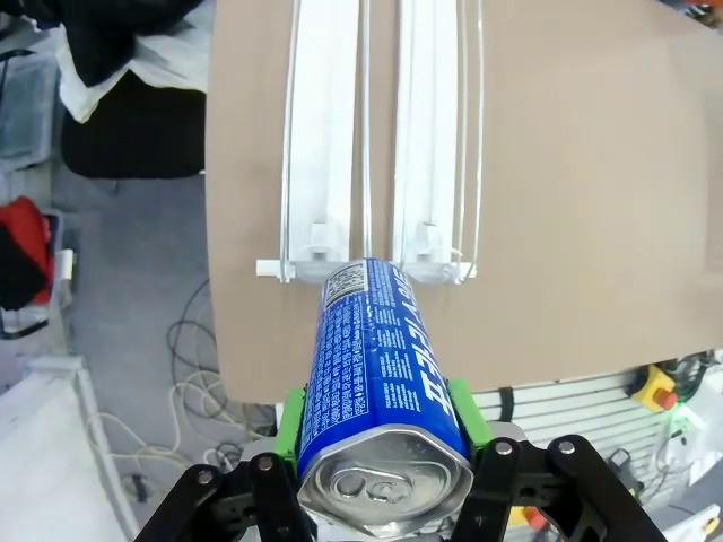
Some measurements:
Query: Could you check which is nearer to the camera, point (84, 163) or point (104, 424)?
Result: point (84, 163)
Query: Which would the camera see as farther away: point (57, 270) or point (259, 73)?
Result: point (57, 270)
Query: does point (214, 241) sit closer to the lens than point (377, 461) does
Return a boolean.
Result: false
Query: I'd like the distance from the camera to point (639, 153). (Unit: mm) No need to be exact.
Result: 461 millimetres
